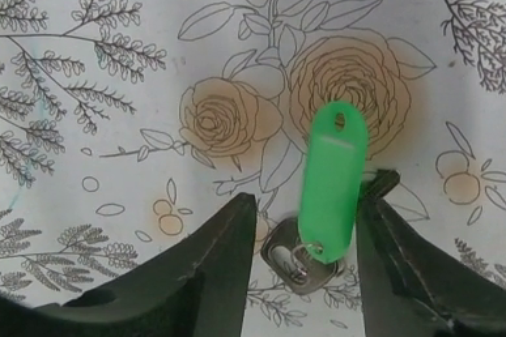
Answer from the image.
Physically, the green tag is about 4.6 centimeters in length.
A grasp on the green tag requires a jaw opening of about 1.6 centimeters.
